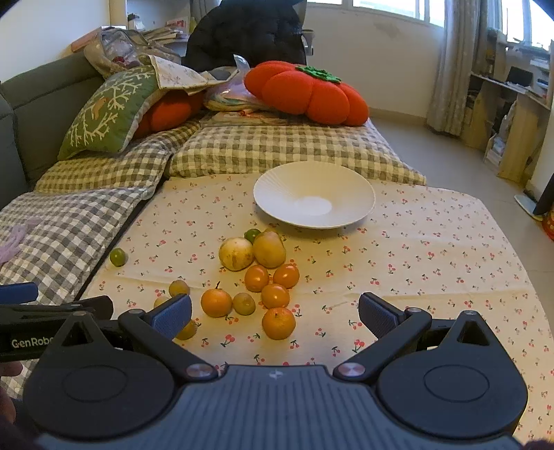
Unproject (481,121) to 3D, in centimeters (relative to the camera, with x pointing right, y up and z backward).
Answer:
(188.0, 104.2, -160.5)

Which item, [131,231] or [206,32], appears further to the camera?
[206,32]

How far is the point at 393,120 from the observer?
214.5 centimetres

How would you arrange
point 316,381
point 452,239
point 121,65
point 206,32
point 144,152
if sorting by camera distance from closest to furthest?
point 316,381 → point 452,239 → point 144,152 → point 121,65 → point 206,32

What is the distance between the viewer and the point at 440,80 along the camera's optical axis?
5.387 ft

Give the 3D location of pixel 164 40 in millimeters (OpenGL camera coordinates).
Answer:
(-625, 1101, -1042)

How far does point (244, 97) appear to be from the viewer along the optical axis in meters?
0.705

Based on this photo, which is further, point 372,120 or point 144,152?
point 372,120

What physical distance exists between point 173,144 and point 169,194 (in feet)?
0.646

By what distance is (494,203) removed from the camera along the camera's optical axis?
1.134 m

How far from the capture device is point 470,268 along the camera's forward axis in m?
0.348

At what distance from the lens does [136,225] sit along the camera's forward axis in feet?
1.484

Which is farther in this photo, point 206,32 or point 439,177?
point 439,177

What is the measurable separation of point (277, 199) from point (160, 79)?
19.74 inches

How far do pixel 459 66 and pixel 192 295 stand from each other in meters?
2.572

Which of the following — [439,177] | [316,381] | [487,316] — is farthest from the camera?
[439,177]

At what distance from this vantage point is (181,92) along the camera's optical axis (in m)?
0.658

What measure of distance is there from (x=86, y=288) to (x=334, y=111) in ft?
2.168

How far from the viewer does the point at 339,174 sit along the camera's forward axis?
1.612ft

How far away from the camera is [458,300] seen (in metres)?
0.304

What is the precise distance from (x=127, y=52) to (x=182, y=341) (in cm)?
117.2

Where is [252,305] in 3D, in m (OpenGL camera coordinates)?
(-0.027, -0.086, -0.306)

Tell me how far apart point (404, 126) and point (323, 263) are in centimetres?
227.2
